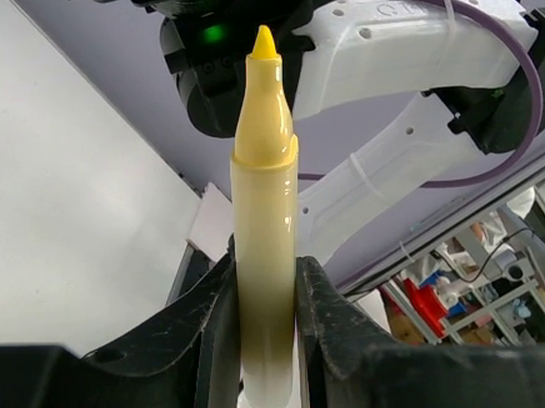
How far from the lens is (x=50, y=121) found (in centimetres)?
54.4

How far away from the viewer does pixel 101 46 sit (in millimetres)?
713

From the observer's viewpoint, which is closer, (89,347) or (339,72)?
(339,72)

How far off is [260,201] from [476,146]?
0.349 m

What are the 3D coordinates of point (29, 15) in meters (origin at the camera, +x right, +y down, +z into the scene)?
(-0.342, -0.266, 0.697)

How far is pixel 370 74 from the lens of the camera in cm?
30.8

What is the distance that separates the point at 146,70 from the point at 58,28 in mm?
133

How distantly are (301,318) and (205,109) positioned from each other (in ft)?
0.605

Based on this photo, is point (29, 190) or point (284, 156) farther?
point (29, 190)

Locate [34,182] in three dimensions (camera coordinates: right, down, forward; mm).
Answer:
(-223, -20, 464)

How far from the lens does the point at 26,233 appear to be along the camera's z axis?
0.416 metres

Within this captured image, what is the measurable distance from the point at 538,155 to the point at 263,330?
2.510 feet

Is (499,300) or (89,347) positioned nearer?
(89,347)

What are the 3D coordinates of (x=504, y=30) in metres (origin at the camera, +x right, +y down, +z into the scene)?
(0.152, -0.114, 0.315)

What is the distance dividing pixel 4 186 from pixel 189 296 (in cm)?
39.0

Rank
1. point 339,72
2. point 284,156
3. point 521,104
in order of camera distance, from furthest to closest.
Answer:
point 521,104
point 339,72
point 284,156

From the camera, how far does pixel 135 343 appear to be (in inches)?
3.16

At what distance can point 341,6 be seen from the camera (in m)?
0.297

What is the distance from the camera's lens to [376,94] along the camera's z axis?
327 mm

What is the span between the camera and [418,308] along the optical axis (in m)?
1.468

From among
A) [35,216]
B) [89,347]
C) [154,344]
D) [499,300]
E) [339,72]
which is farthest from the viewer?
[499,300]

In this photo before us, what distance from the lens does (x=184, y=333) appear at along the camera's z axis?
8.5 cm

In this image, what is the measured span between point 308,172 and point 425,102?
15.36 inches
